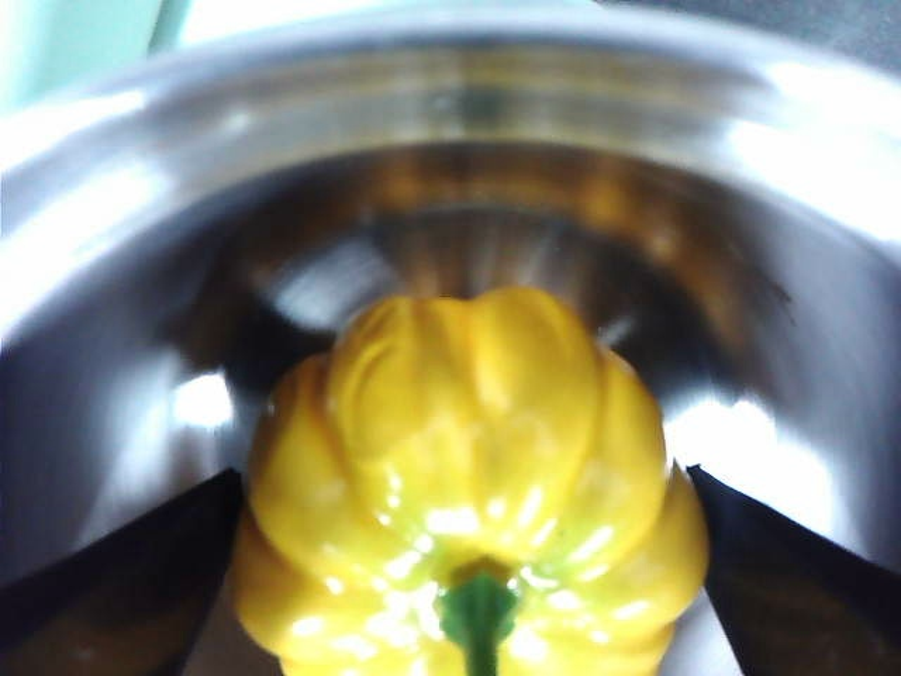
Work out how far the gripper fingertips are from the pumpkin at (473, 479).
Around 4.2 centimeters.
